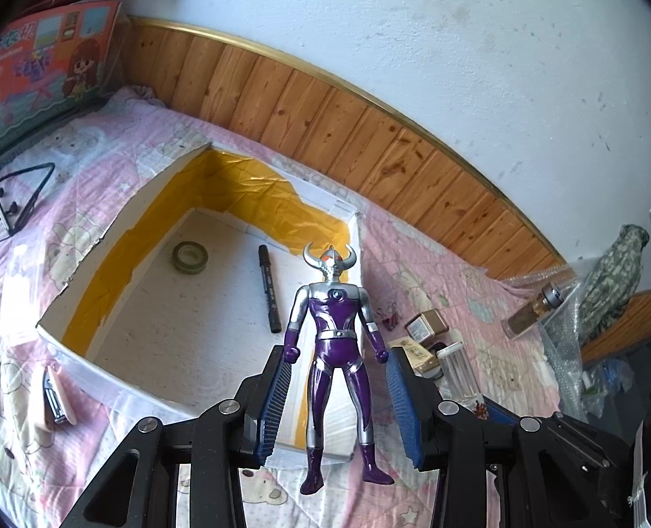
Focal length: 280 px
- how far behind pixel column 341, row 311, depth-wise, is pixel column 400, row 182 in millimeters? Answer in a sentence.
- The offset in depth of pixel column 400, row 182 relative to pixel column 341, row 311 is 535 millimetres.
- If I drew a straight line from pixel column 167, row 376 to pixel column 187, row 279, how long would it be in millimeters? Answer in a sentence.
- The Euclidean distance from pixel column 167, row 376 to pixel column 187, row 279 measures 123 millimetres.
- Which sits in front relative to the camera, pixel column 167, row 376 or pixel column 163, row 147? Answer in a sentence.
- Of pixel column 167, row 376 and pixel column 163, row 147, the lower depth value goes to pixel column 167, row 376.
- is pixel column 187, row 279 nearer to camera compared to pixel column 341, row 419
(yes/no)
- No
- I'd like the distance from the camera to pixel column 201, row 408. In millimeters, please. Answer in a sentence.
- The distance between the lens and pixel column 201, row 408 is 226 millimetres.
